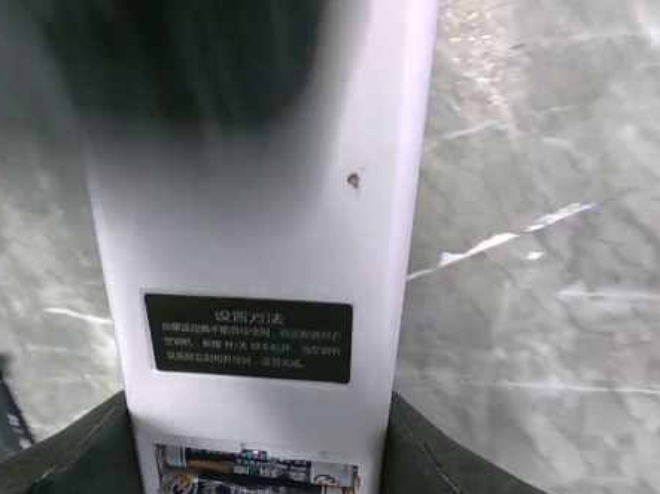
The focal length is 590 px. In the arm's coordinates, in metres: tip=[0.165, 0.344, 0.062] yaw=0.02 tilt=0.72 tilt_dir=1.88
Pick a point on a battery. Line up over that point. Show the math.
Battery: at (188, 487)
Where the gripper would land: (259, 401)
Offset right in the picture ≈ -0.009 m
Offset up in the picture ≈ -0.013 m
Picture right, in the arm's axes = (cos(yaw), sin(yaw)) = (cos(0.02), sin(0.02)) = (1.000, 0.020)
Picture up, in the arm's axes = (-sin(yaw), cos(yaw)) = (-0.020, 1.000)
Move = offset right · picture right + offset up · picture up = -0.009 · (1.000, 0.020) + (-0.013) · (-0.020, 1.000) = (-0.009, -0.013) m
Goal = tip + move = (0.165, 0.344) + (-0.009, -0.013) = (0.156, 0.331) m
Length of the move = √((-0.009)² + (-0.013)²) = 0.016 m
Lined up to begin with (within 0.02 m)? 0.016 < 0.02, so yes
